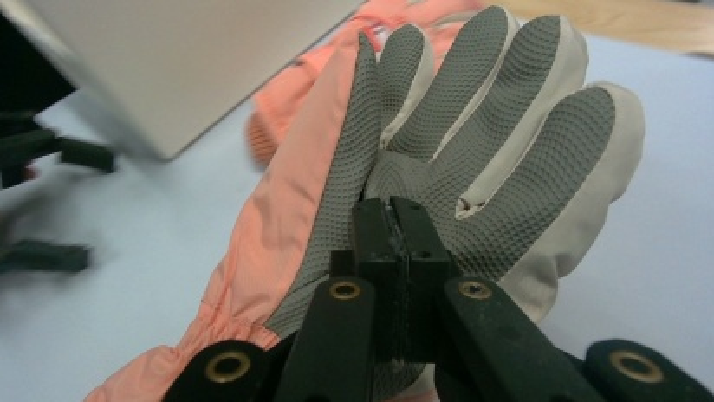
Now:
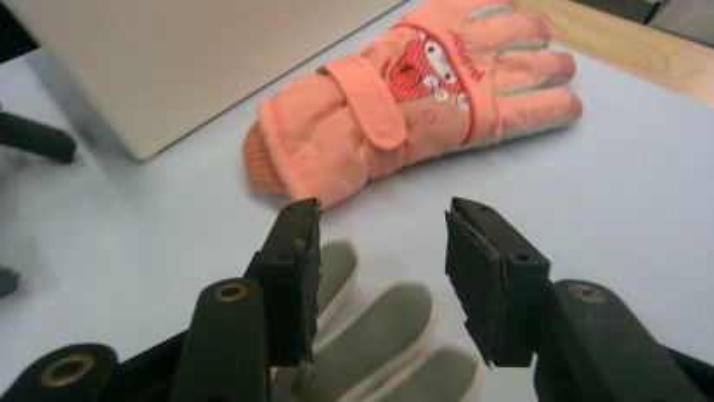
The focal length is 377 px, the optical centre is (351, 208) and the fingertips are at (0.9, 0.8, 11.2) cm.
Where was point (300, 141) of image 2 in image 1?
[287, 115]
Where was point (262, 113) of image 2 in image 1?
[258, 102]
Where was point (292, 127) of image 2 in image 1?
[280, 105]
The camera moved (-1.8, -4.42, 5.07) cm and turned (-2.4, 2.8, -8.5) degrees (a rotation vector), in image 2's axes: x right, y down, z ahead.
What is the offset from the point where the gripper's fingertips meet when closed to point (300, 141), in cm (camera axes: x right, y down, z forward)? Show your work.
In image 1: (287, 115)
Lens distortion: small
Without the rotation = (287, 115) rotated by (2.4, -2.8, 8.5) degrees = (283, 87)
Parallax in y = 87 - 141 = -54 px
Pixels from centre = 87 - 208 = -121 px
Depth = (focal length · move down - pixels from centre · move ahead) / parallax = (377 · (-4.42) - (-121) · 5.07) / (-54) = (-1666.34 - (-613.47)) / (-54) = -1052.87 / (-54) = 19.5 cm
Right of the camera = (x - centre x) · depth / focal length = (300 - 351) · 19.5 / 377 = -2.6 cm
Down from the camera = (y - centre y) · depth / focal length = (141 - 208) · 19.5 / 377 = -3.5 cm
Offset = (right, down, depth) - fingertips = (-2.6, -3.5, 19.5) - (0.9, 0.8, 11.2) = (-3.5, -4.3, 8.3) cm
Between the fingers? no
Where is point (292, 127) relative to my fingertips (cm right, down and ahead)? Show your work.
In image 1: (280, 105)
Lens distortion: small
Without the rotation = (280, 105) rotated by (2.4, -2.8, 8.5) degrees = (277, 76)
Parallax in y = 76 - 127 = -51 px
Pixels from centre = 76 - 208 = -132 px
Depth = (focal length · move down - pixels from centre · move ahead) / parallax = (377 · (-4.42) - (-132) · 5.07) / (-51) = (-1666.34 - (-669.24)) / (-51) = -997.1 / (-51) = 19.6 cm
Right of the camera = (x - centre x) · depth / focal length = (292 - 351) · 19.6 / 377 = -3.1 cm
Down from the camera = (y - centre y) · depth / focal length = (127 - 208) · 19.6 / 377 = -4.2 cm
Offset = (right, down, depth) - fingertips = (-3.1, -4.2, 19.6) - (0.9, 0.8, 11.2) = (-4.0, -5.0, 8.4) cm
Between the fingers? no
